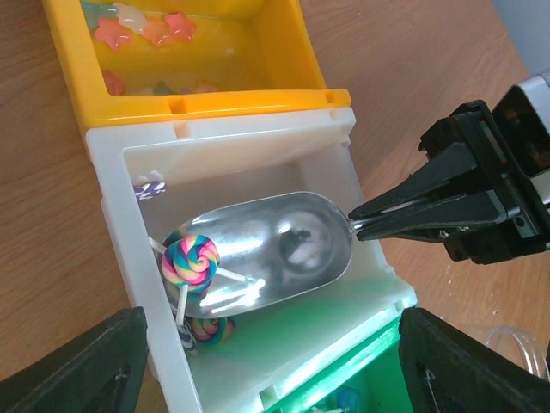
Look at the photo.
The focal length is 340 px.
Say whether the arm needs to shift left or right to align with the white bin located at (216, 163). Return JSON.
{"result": "left"}
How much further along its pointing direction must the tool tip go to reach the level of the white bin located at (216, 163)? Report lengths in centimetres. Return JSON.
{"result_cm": 11.0}
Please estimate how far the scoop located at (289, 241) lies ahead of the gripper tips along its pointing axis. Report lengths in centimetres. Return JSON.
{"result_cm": 9.4}
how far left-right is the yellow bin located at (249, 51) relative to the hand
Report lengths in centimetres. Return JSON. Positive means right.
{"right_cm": -2.0}
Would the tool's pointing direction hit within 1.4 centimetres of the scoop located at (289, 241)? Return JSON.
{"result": false}
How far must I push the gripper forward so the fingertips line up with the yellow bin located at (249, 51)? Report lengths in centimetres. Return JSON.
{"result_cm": 21.8}
